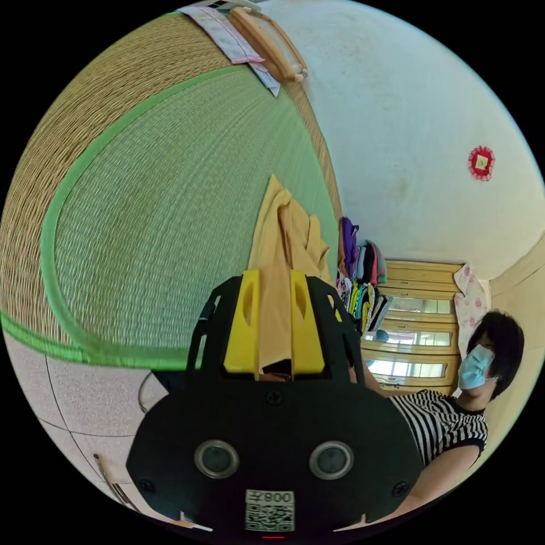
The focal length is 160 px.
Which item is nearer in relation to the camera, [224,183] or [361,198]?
[224,183]

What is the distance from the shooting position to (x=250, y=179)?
28.8 centimetres

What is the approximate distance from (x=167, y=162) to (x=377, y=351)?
271.2 centimetres

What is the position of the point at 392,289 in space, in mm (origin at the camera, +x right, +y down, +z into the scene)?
(1741, 178, 1987)

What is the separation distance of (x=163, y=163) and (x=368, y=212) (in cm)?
172.6

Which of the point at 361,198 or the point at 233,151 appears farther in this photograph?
the point at 361,198

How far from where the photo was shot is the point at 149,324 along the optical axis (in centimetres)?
15.1

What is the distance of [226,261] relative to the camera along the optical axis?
0.863 feet

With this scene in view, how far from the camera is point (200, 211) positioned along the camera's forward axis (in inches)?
8.19

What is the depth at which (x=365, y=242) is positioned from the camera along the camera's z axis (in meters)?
1.888

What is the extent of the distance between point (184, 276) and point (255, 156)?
0.286m

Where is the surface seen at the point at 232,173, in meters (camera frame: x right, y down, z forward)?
(-0.075, -0.188, 0.248)

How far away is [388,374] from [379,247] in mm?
1868

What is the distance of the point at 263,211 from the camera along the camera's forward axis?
0.324 m

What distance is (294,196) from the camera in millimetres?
455

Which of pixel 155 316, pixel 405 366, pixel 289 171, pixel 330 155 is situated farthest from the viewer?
pixel 405 366

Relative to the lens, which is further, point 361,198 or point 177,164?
point 361,198

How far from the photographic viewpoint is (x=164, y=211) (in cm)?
16.0

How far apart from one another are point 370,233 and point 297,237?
170.6 centimetres

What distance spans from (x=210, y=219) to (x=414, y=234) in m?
2.190

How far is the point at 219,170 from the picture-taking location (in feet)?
0.732

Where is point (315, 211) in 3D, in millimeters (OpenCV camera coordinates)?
(176, -283, 638)

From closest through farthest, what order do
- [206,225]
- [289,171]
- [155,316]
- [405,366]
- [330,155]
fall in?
[155,316]
[206,225]
[289,171]
[330,155]
[405,366]
